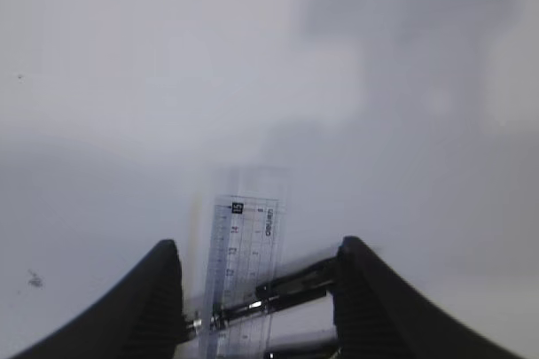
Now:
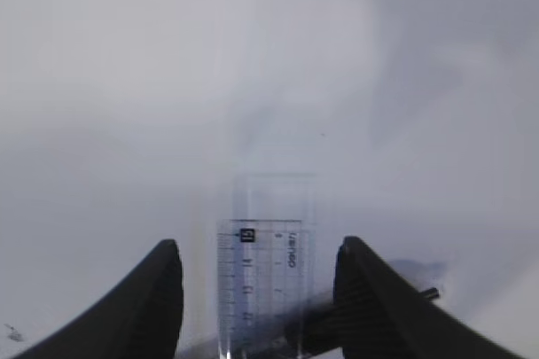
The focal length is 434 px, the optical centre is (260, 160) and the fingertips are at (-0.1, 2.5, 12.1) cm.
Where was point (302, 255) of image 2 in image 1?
[276, 227]
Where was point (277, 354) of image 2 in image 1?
[250, 309]
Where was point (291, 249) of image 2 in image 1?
[268, 221]
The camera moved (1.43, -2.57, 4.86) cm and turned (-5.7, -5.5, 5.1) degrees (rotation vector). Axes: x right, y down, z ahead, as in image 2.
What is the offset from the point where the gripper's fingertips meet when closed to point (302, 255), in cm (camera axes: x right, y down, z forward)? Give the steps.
Match in image 1: (276, 227)
Lens distortion: small
Corrected for the turn = (276, 227) rotated by (5.7, 5.5, -5.1) degrees = (322, 180)
Disparity in y = 180 − 255 = -75 px
Pixels from centre = 180 − 160 = 20 px
Depth = (focal length × move down − pixels from centre × move ahead) ÷ disparity = (434 × (-2.57) − 20 × 4.86) ÷ (-75) = (-1115.38 − 97.2) ÷ (-75) = -1212.58 ÷ (-75) = 16.2 cm
Right of the camera = (x − centre x) × depth ÷ focal length = (302 − 260) × 16.2 ÷ 434 = 1.6 cm
Down from the camera = (y − centre y) × depth ÷ focal length = (255 − 160) × 16.2 ÷ 434 = 3.5 cm
Offset = (right, down, depth) − fingertips = (1.6, 3.5, 16.2) − (-0.1, 2.5, 12.1) = (1.7, 1.0, 4.1) cm
Between the fingers? no
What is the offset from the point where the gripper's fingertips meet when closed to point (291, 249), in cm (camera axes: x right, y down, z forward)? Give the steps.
Match in image 1: (268, 221)
Lens distortion: small
Corrected for the turn = (268, 221) rotated by (5.7, 5.5, -5.1) degrees = (313, 175)
Disparity in y = 175 − 249 = -74 px
Pixels from centre = 175 − 160 = 15 px
Depth = (focal length × move down − pixels from centre × move ahead) ÷ disparity = (434 × (-2.57) − 15 × 4.86) ÷ (-74) = (-1115.38 − 72.9) ÷ (-74) = -1188.28 ÷ (-74) = 16.1 cm
Right of the camera = (x − centre x) × depth ÷ focal length = (291 − 260) × 16.1 ÷ 434 = 1.2 cm
Down from the camera = (y − centre y) × depth ÷ focal length = (249 − 160) × 16.1 ÷ 434 = 3.3 cm
Offset = (right, down, depth) − fingertips = (1.2, 3.3, 16.1) − (-0.1, 2.5, 12.1) = (1.3, 0.8, 4.0) cm
Between the fingers? no
